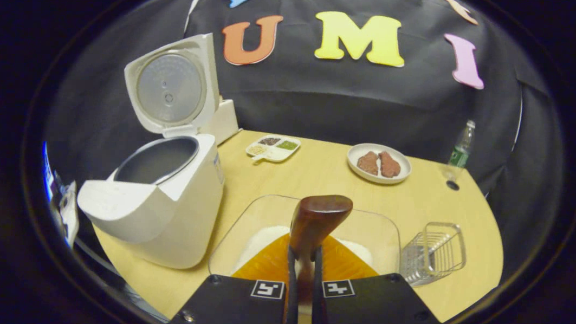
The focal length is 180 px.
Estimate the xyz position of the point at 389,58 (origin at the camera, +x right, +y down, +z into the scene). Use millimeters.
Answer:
(369, -453, 463)

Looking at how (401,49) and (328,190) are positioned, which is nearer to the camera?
(328,190)

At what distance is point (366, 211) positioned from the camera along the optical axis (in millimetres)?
303

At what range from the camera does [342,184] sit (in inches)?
15.47

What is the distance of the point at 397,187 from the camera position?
362mm

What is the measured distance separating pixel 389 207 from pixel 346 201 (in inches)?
11.93

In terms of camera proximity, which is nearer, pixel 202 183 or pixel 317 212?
pixel 317 212

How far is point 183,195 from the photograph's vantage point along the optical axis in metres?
0.191

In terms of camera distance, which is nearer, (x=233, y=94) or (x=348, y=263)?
(x=348, y=263)

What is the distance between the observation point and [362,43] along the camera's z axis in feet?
1.559

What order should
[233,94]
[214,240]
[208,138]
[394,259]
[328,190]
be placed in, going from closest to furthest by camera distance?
[394,259], [214,240], [208,138], [328,190], [233,94]

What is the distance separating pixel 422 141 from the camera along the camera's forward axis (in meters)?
0.540

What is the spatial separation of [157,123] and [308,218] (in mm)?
435

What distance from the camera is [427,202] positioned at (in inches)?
11.83

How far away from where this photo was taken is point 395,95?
0.516 m

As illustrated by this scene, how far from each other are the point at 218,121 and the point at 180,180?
43.3 centimetres

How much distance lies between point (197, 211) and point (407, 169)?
0.496 m

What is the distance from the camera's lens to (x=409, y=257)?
175mm

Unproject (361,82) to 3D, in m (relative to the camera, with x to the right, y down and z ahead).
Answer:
(0.267, -0.340, 0.548)

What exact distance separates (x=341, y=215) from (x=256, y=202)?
11.58 inches

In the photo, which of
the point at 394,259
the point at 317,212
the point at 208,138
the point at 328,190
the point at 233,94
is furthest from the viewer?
the point at 233,94

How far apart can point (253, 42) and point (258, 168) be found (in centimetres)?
63.0

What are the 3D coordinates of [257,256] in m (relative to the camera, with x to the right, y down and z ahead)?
(-0.022, 0.071, 0.100)
